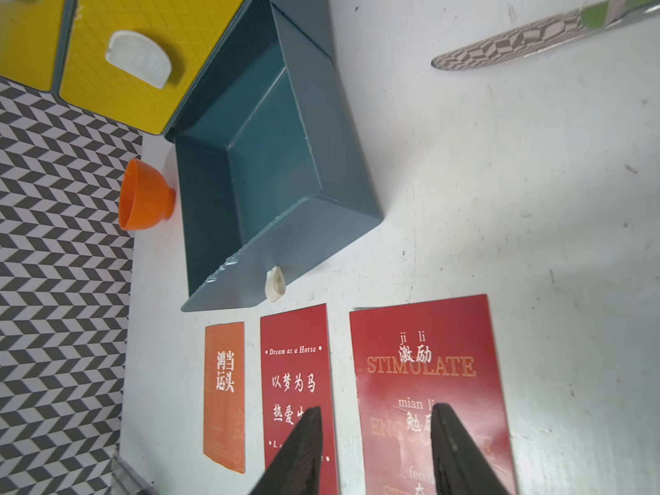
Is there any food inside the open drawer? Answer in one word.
No
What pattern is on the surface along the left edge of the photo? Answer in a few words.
Black, white and grey geometric zigzags
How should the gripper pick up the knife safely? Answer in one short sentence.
Grip it by the green handle and keep the blade pointed away from people.
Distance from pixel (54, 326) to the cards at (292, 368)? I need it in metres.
0.620
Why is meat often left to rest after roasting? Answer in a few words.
To help it keep its juices
